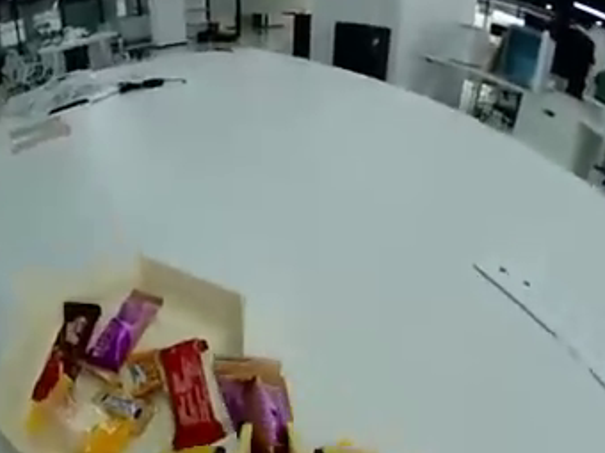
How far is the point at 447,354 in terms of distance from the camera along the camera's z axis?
29.4 cm

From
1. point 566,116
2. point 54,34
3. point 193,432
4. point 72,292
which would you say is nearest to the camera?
point 193,432

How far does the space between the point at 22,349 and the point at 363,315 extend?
29.8cm

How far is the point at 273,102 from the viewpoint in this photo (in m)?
0.86

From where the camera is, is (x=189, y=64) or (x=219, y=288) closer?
(x=219, y=288)

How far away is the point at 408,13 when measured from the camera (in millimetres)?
2365

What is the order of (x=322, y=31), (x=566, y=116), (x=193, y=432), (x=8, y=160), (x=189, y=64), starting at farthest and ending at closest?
(x=322, y=31), (x=566, y=116), (x=189, y=64), (x=8, y=160), (x=193, y=432)

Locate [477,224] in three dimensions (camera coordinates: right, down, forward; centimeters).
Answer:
(24.1, -0.9, 47.8)

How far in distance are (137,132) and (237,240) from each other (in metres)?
0.43

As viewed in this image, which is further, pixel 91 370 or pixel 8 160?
pixel 8 160

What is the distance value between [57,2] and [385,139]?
6.41 meters

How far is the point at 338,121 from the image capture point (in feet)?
2.50

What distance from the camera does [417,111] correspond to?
36.29 inches

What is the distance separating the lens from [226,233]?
41.2 cm

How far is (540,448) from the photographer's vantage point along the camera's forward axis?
0.708ft

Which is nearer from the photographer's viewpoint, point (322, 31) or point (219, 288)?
point (219, 288)

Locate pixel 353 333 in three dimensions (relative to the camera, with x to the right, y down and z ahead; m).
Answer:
(0.044, 0.090, 0.307)

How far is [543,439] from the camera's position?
0.22 metres

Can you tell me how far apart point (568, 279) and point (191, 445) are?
18.57 inches

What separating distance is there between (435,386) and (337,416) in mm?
87

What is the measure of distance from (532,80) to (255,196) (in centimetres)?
211.2

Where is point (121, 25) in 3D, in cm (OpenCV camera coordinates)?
(-282.1, -345.3, 501.9)

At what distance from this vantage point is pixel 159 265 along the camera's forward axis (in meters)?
0.31
